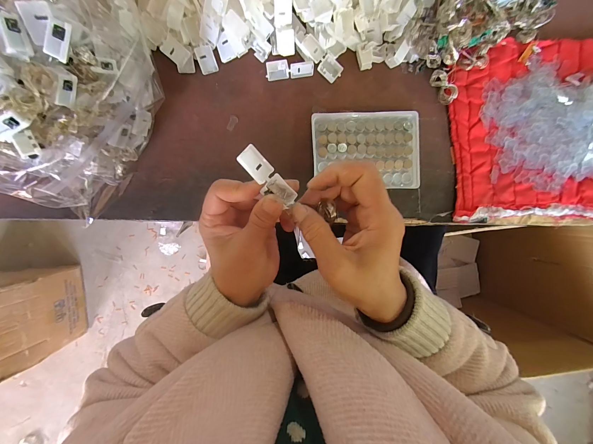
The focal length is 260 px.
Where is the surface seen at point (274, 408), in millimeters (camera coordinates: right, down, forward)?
(-16, 134, 189)

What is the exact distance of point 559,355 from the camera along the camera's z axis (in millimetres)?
716

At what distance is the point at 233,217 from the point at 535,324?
0.986 m

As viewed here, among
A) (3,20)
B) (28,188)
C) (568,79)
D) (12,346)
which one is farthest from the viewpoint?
(12,346)

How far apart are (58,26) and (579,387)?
1832 mm

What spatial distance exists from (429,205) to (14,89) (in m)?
0.409

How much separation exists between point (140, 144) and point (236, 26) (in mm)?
166

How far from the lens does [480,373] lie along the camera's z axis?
245 millimetres

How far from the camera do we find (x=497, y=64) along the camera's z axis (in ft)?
1.058

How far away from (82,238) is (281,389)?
1.162m

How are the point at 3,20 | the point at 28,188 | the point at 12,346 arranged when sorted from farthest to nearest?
the point at 12,346, the point at 28,188, the point at 3,20

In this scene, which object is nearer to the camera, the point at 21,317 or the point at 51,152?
the point at 51,152

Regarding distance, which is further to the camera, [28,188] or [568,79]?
[568,79]

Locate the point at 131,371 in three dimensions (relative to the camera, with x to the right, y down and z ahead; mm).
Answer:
(-170, 154, 272)

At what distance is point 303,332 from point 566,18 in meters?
0.497

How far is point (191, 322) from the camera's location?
257 millimetres

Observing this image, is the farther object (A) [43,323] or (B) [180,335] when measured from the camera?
(A) [43,323]

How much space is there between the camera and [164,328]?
274 millimetres

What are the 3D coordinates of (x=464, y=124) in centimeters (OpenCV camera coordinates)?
(20.7, -11.9, 32.4)

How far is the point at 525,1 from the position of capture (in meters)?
0.297

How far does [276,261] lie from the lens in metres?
0.269

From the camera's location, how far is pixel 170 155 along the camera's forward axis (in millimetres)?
321

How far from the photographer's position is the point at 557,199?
33.0 cm
